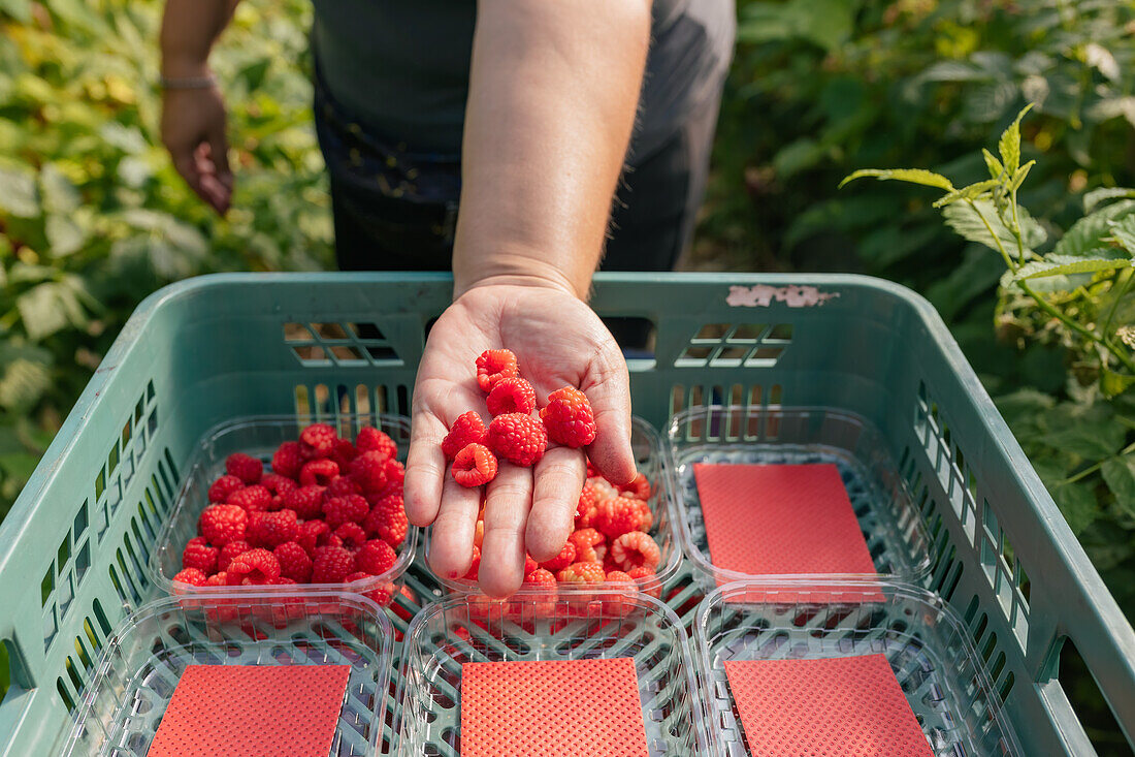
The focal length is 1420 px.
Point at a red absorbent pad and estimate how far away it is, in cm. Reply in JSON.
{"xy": [825, 707], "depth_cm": 65.6}
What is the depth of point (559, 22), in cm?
70.3
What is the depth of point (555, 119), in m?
0.700
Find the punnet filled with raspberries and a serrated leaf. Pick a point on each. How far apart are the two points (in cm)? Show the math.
Punnet filled with raspberries: at (291, 510), depth ≈ 74.1 cm
Serrated leaf: at (903, 177), depth ≈ 66.4 cm
Gap across the image ≈ 34.4 cm
Depth gap = 74.1 - 66.4 = 7.7 cm
Total distance = √(gap across the image² + depth gap²) = √(34.4² + 7.7²) = 35.3 cm
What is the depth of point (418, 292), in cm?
76.6
